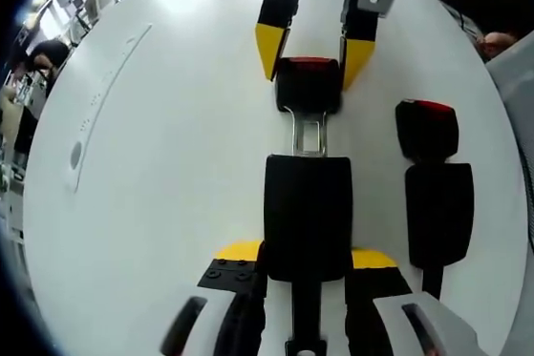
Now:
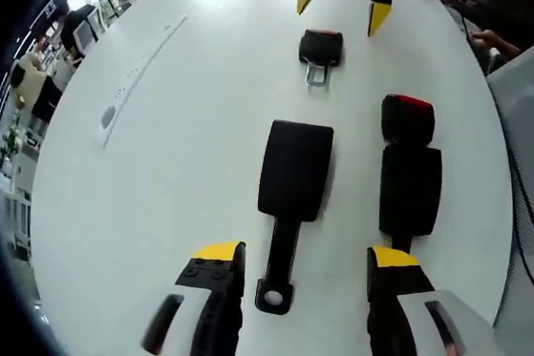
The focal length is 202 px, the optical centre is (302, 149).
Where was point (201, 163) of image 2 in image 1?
[182, 214]
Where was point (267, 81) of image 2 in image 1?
[250, 96]
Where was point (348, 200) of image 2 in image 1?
[372, 238]
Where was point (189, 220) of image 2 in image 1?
[184, 284]
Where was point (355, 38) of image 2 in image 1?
hidden
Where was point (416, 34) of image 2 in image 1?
[411, 26]
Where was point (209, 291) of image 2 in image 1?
on the gripper
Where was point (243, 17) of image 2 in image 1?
[213, 20]
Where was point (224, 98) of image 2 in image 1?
[198, 124]
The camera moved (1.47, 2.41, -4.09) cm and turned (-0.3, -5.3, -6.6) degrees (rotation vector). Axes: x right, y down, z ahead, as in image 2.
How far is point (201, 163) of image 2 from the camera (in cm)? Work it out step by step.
Match in image 1: (182, 214)
Lens distortion: too large to triangulate
Depth ≈ 17.4 cm
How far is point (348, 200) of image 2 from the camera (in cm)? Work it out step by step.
Match in image 1: (372, 238)
Lens distortion: too large to triangulate
Depth ≈ 16.1 cm
